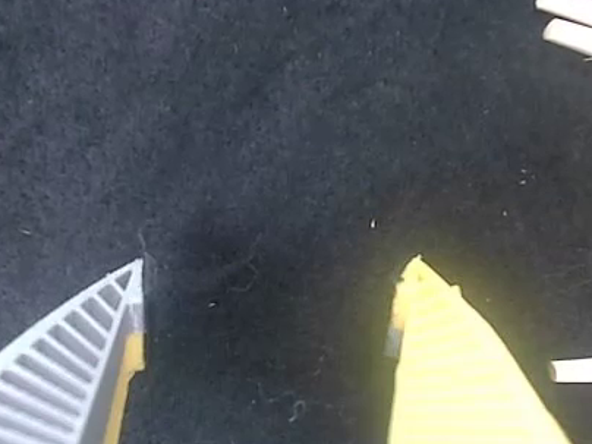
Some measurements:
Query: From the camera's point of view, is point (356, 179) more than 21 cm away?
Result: no
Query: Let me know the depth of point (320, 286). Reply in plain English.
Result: Looking through the camera, point (320, 286) is about 13.6 cm away.
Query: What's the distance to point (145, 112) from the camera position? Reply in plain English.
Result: From the viewpoint of this photo, point (145, 112) is 12.6 cm away.
